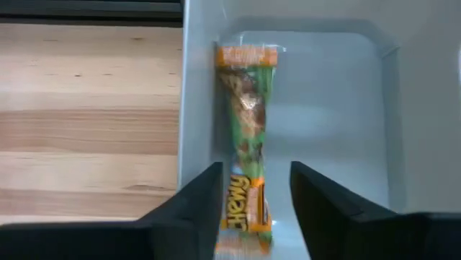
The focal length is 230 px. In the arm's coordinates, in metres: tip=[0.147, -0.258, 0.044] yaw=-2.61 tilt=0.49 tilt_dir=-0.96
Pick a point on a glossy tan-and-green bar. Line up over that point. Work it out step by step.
Glossy tan-and-green bar: at (246, 123)
Where the gripper would land: (256, 170)
Gap right in the picture ≈ -0.004 m
Gap up in the picture ≈ 0.022 m
Picture right, in the arm's axes = (cos(yaw), sin(yaw)) = (cos(-2.61), sin(-2.61)) = (-0.862, -0.507)
Picture up, in the arm's axes = (-sin(yaw), cos(yaw)) = (0.507, -0.862)
Move = gap right × picture right + gap up × picture up = -0.004 × (-0.862, -0.507) + 0.022 × (0.507, -0.862) = (0.015, -0.017) m
Goal = tip + move = (0.147, -0.258) + (0.015, -0.017) = (0.162, -0.275) m
Distance to move = √(0.015² + (-0.017)²) = 0.023 m
Already lined up (within 0.02 m)? 0.023 ≥ 0.02, so no
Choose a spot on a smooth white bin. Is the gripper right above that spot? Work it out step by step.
Smooth white bin: at (403, 108)
Where the gripper would land: (256, 170)
Gap right in the picture ≈ 0.105 m
Gap up in the picture ≈ 0.040 m
Picture right, in the arm's axes = (cos(yaw), sin(yaw)) = (cos(-2.61), sin(-2.61)) = (-0.862, -0.507)
Picture up, in the arm's axes = (-sin(yaw), cos(yaw)) = (0.507, -0.862)
Move = gap right × picture right + gap up × picture up = 0.105 × (-0.862, -0.507) + 0.040 × (0.507, -0.862) = (-0.070, -0.088) m
Goal = tip + move = (0.147, -0.258) + (-0.070, -0.088) = (0.077, -0.346) m
Distance to move = √((-0.070)² + (-0.088)²) = 0.112 m
Lined up (within 0.02 m)? 0.112 ≥ 0.02, so no
